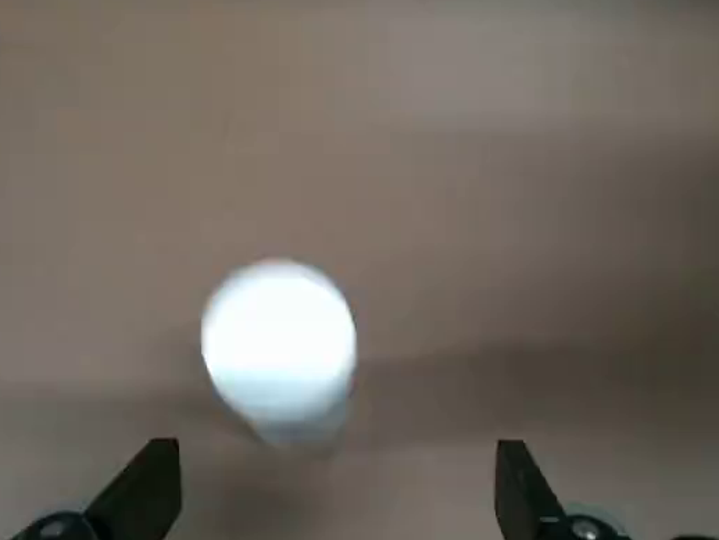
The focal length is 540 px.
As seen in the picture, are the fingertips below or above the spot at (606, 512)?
Above
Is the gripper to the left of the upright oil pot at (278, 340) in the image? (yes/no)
No
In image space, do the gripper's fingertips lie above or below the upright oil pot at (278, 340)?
Below
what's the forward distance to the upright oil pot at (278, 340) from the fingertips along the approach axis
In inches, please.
2.3
